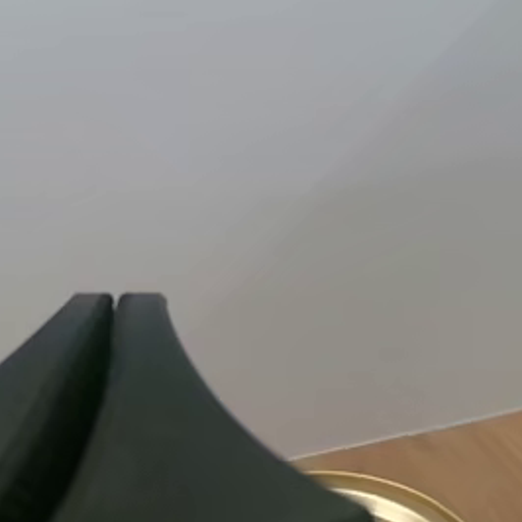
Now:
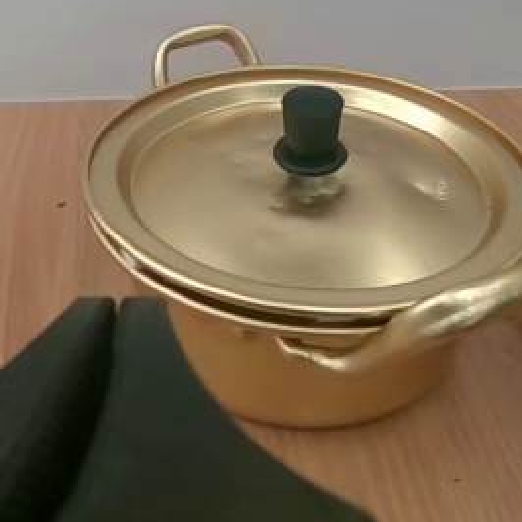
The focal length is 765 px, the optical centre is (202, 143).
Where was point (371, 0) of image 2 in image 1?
[345, 366]
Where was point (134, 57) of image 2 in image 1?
hidden
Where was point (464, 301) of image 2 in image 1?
out of view
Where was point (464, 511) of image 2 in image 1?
out of view
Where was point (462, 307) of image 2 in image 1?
out of view
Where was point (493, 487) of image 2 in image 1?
out of view
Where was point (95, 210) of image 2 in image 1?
out of view
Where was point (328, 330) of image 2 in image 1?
out of view
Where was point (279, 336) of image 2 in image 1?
out of view
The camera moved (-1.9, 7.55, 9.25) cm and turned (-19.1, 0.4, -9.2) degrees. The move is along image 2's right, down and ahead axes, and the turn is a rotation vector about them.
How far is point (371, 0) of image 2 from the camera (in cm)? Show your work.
In image 1: (345, 366)
Lens distortion: small
Corrected for the turn = (345, 366) rotated by (19.1, -0.4, 9.2) degrees = (318, 124)
Shift in y = 124 − 0 = 124 px
Pixels from centre = 124 − 143 = -19 px
Depth = (focal length × move down − pixels from centre × move ahead) / shift = (765 × 7.55 − (-19) × 9.25) / 124 = (5775.75 − (-175.75)) / 124 = 5951.5 / 124 = 48.0 cm
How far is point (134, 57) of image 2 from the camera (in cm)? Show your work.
In image 1: hidden, so can't triangulate
Depth ≈ 48.3 cm
